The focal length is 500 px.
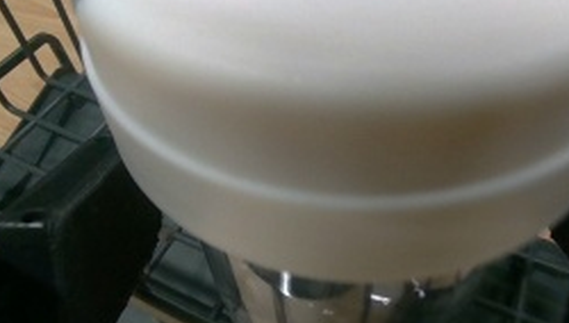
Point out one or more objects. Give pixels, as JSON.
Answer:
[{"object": "clear-bodied jar", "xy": [372, 69]}]

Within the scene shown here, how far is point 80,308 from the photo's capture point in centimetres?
7.0

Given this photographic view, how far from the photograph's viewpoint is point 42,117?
21.6 cm

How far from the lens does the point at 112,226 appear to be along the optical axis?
7.6 centimetres

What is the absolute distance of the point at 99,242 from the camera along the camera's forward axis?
7.3 centimetres

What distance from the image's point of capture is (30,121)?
212mm

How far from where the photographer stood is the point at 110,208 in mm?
75

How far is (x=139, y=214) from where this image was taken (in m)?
0.084

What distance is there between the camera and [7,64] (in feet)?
0.673

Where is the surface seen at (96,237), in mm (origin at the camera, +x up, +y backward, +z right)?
(-11, -72, -27)

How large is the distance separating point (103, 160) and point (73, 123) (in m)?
0.157

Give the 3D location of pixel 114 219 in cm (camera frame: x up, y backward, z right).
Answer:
(-0.9, -7.7, -2.6)

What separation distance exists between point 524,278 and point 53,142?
19.3 centimetres
